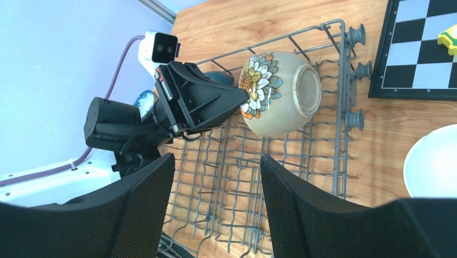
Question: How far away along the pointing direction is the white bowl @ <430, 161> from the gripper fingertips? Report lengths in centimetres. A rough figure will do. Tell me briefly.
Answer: 6 cm or so.

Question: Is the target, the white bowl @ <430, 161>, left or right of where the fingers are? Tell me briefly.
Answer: Should be right.

